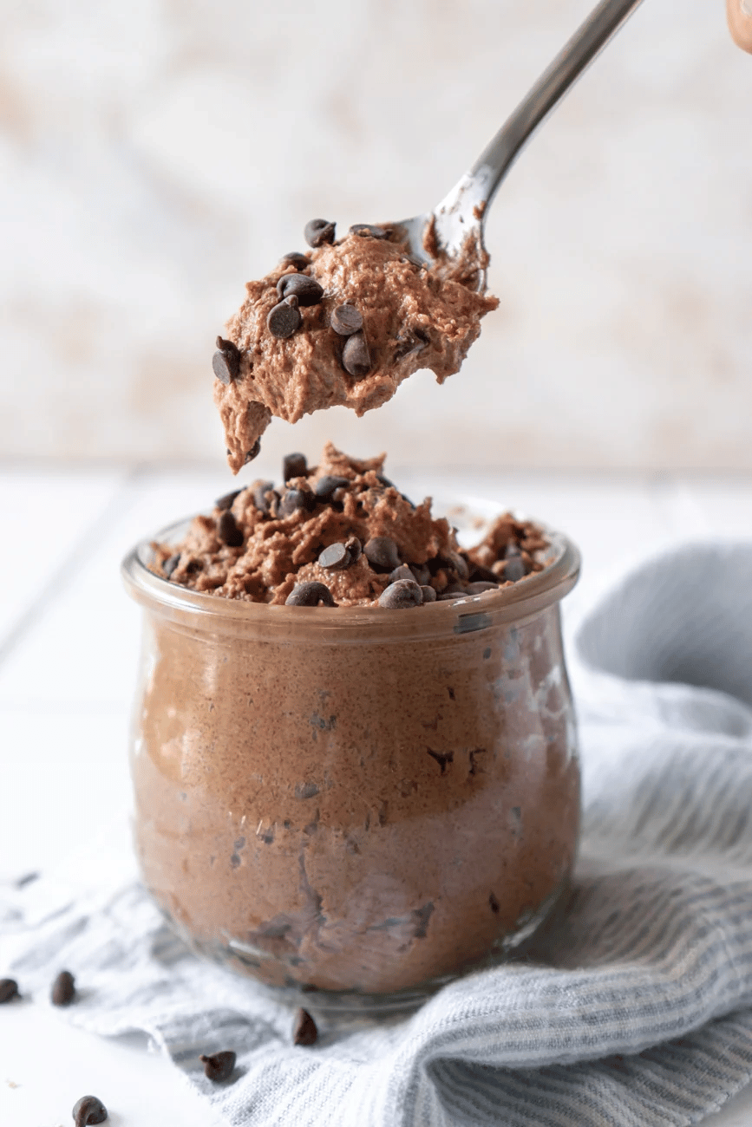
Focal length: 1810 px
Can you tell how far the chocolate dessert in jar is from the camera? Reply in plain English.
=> Close to 304 mm.
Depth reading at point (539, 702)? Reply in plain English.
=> Looks like 326 mm.
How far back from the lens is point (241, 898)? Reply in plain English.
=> I'd estimate 315 mm.
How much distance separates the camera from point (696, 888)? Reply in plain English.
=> Point (696, 888) sits about 344 mm away.
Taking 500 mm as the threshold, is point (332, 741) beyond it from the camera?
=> No
